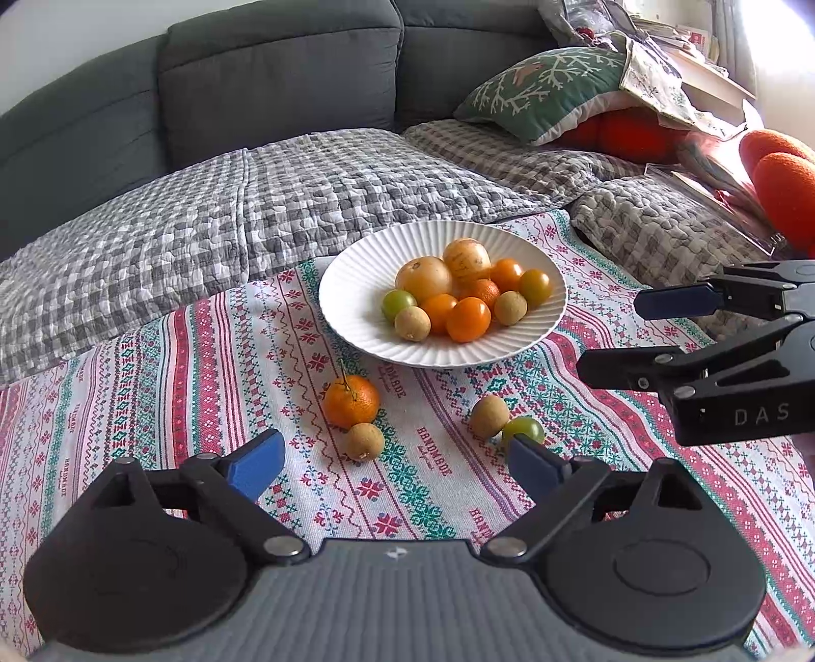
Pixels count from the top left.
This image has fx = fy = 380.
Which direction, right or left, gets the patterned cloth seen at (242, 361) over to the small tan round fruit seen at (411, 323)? Right
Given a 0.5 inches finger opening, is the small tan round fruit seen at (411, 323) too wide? Yes
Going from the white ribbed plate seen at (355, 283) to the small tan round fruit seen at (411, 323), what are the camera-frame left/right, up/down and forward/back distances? Right 1.9 inches, down 1.6 inches and back 2.5 inches
